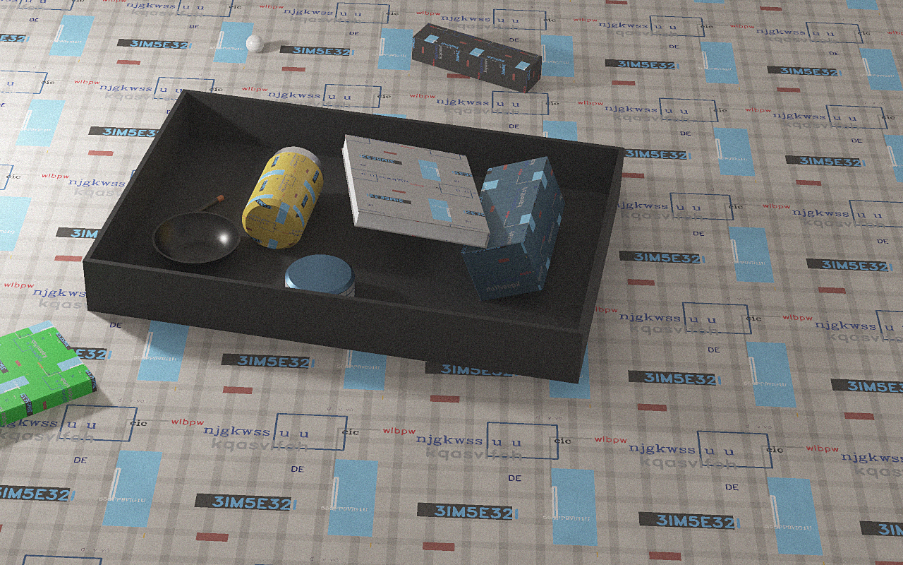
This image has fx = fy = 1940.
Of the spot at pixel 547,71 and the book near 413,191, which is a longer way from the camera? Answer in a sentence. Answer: Between the spot at pixel 547,71 and the book near 413,191, the one lying at greater depth is the spot at pixel 547,71.
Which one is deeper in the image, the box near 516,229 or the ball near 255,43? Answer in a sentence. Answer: Of the two, the ball near 255,43 and the box near 516,229, the farther is the ball.
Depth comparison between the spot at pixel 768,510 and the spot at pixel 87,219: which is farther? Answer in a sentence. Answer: Between the spot at pixel 768,510 and the spot at pixel 87,219, the object deeper in the scene is the spot at pixel 87,219.
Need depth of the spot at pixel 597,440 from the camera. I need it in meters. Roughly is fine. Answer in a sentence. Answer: The spot at pixel 597,440 has a depth from the camera of 2.2 metres.
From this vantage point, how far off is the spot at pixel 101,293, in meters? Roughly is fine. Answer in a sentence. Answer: The depth of the spot at pixel 101,293 is 2.3 metres.
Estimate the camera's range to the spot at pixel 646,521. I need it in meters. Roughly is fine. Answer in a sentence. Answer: The range from the camera to the spot at pixel 646,521 is 2.1 metres.
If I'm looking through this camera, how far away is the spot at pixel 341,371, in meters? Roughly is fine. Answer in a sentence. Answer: Seen from the camera, the spot at pixel 341,371 lies at a depth of 2.3 metres.
